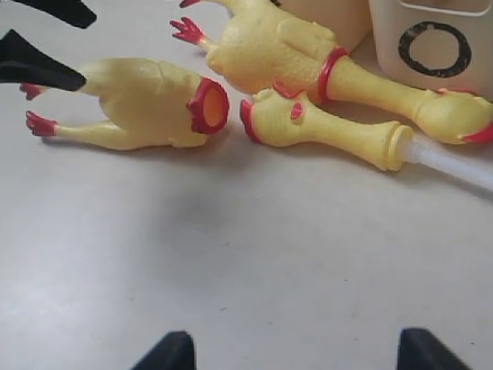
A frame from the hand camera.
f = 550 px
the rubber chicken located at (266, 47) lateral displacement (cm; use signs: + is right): -2.1
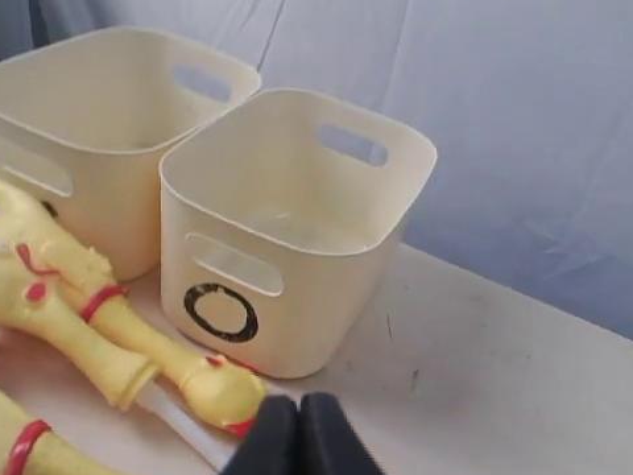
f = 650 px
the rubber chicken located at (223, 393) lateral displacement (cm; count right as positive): -4.9
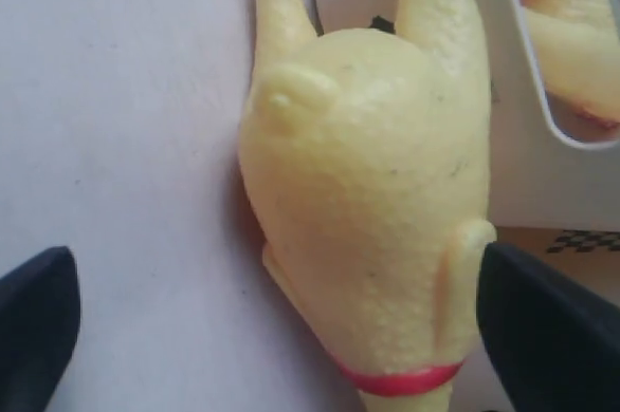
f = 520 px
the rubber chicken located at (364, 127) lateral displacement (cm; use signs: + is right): 2.4
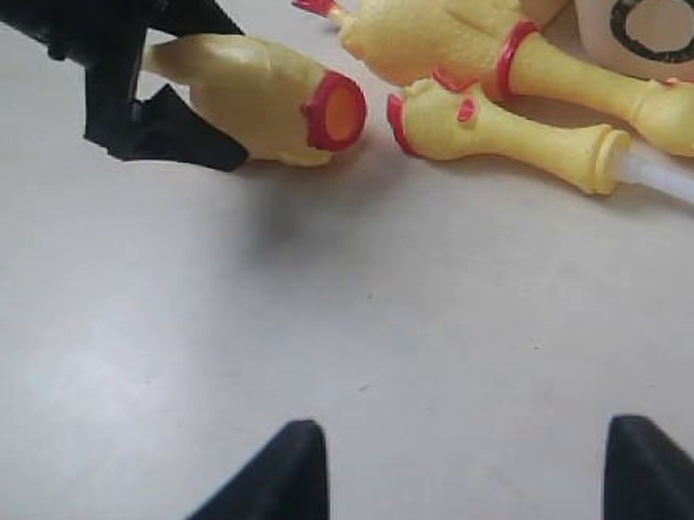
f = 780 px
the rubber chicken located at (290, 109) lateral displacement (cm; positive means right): -10.4
